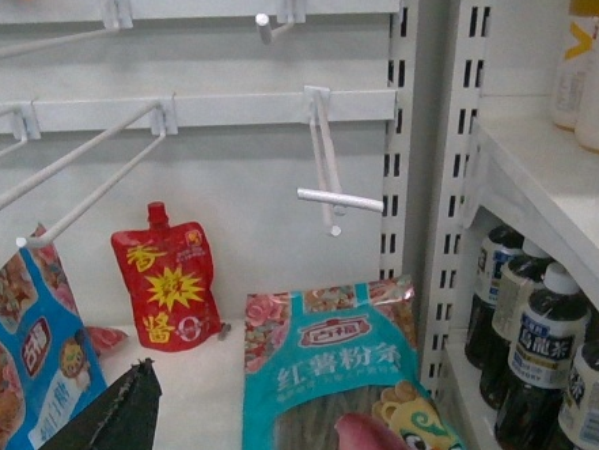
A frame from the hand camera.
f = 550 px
Tell me if the teal snack bag at (359, 441) is beyond 70 cm from the camera. True or false? False.
Let me know the depth of point (394, 223). Give it in centimetres. 64.2
Looking at this photo, what's the depth of point (133, 82)? Give it in centimetres. 54.1
Can you estimate how far point (368, 65) is from the teal snack bag at (359, 441)? Give it in centimetres. 35.7
Depth to point (368, 65), please. Give it in centimetres. 55.1
Determine whether point (41, 298) is positioned at a distance of less than 27 cm from the camera. True or false? False.
How far off is point (34, 108) from whoever took this picture? Give it in centimetres. 53.2
Nearer to camera: point (379, 124), or point (120, 443)? point (120, 443)
